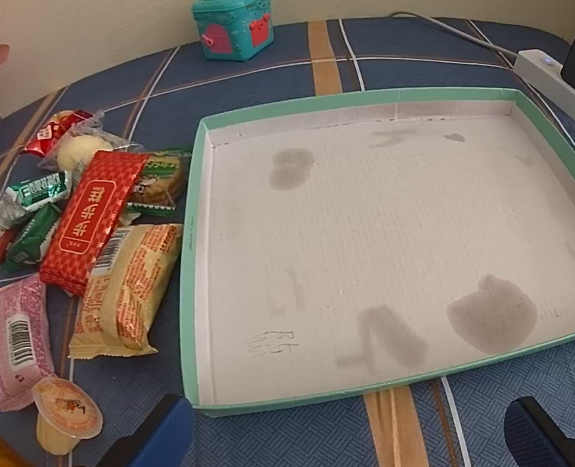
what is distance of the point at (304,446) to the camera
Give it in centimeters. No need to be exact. Close to 16 cm.
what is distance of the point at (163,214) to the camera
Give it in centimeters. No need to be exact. Close to 26 cm.
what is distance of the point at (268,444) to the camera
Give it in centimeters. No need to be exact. Close to 17 cm.
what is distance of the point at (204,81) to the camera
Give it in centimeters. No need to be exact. Close to 39 cm.
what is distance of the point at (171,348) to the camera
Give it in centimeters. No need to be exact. Close to 21 cm.
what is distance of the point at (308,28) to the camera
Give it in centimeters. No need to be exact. Close to 46 cm.
